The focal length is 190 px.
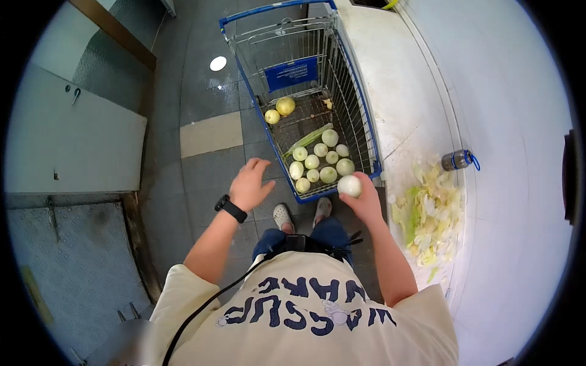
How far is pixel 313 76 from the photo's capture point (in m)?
0.872

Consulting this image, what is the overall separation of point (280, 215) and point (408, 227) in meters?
0.909

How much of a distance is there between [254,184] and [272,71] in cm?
63.6

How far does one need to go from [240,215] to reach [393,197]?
54.7cm

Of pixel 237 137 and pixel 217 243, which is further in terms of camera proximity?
pixel 237 137

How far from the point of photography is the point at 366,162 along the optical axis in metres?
0.794

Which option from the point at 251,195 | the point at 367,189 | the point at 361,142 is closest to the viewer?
the point at 251,195

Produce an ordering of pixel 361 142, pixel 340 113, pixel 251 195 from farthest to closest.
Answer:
pixel 340 113 > pixel 361 142 > pixel 251 195

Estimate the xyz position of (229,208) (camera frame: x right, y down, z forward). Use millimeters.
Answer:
(-134, 64, 383)

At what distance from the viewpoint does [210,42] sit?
1407 millimetres

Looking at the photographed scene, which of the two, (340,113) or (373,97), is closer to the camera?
(373,97)

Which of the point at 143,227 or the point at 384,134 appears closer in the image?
the point at 384,134

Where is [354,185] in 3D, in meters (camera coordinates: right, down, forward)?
(0.165, 0.018, 0.474)

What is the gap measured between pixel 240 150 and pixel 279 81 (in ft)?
2.356

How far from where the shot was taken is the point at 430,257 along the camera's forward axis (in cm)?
59.6

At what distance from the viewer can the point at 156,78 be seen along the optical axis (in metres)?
1.492

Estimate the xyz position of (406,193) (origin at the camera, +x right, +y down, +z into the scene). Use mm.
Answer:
(444, 59, 627)

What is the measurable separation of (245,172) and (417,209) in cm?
62.4

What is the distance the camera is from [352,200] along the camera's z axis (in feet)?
1.510

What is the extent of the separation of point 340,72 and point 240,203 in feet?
2.407

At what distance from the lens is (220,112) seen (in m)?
1.452

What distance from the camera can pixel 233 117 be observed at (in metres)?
1.434

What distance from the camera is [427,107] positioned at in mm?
647
